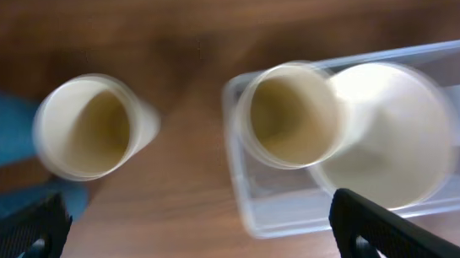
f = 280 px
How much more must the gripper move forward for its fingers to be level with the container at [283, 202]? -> That'd be 22.7cm.
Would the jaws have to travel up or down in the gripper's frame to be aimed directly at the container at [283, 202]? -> The gripper should go down.
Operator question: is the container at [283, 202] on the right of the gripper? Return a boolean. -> true
